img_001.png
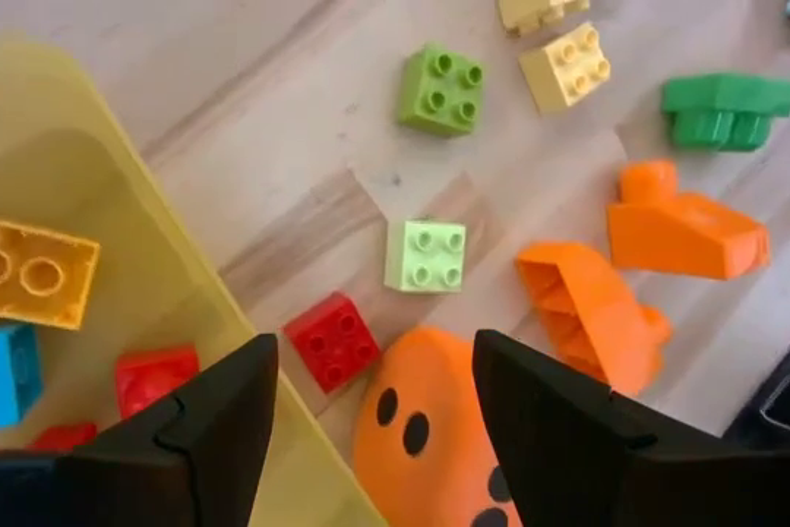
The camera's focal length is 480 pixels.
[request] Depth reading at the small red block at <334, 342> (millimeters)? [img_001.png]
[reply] around 208 mm
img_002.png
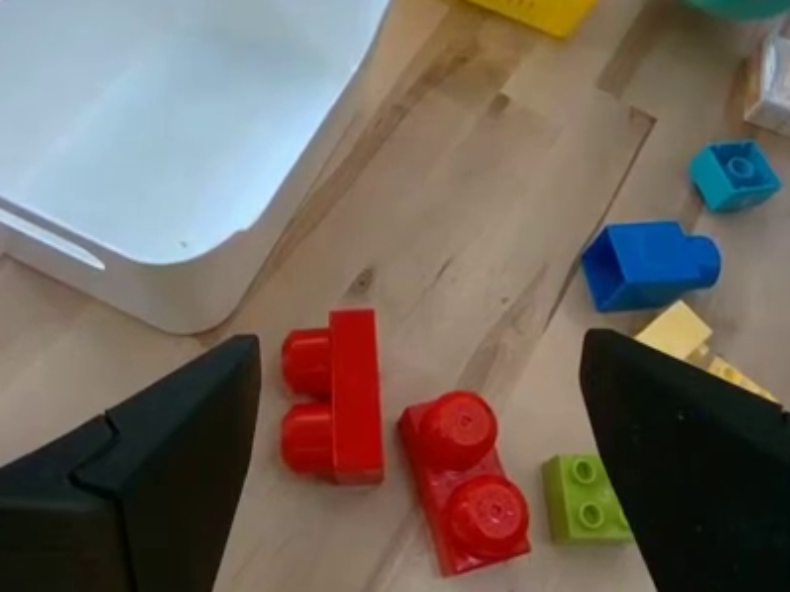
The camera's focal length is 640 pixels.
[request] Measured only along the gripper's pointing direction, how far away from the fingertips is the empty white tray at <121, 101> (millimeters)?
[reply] around 249 mm
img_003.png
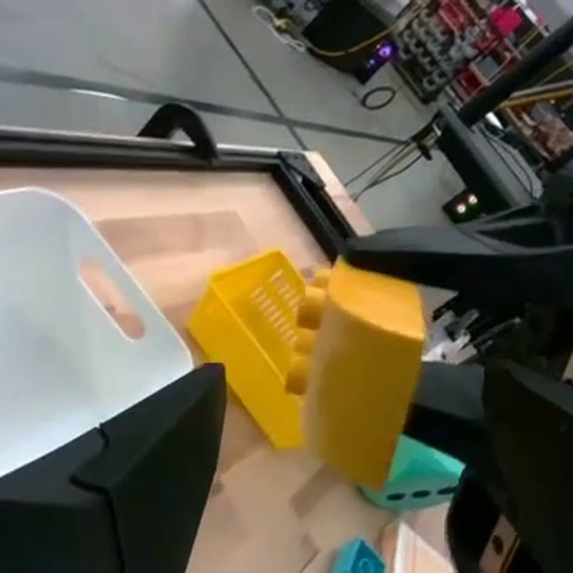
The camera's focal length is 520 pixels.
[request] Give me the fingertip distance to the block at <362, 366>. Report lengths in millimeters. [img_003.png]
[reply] around 22 mm
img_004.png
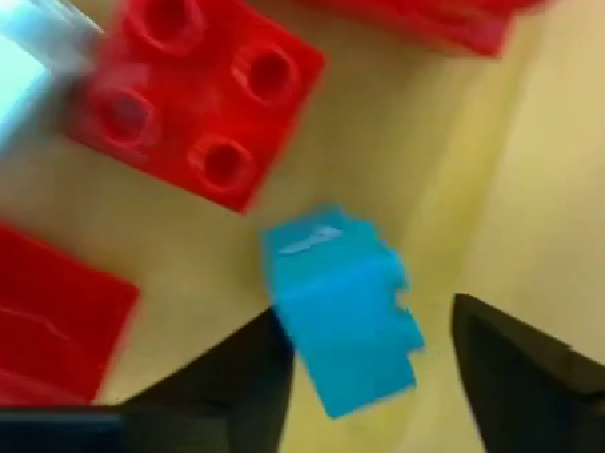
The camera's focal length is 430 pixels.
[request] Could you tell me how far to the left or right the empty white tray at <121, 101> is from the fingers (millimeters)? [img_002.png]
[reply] 140 mm to the left
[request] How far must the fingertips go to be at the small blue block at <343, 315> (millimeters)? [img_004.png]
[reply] around 32 mm
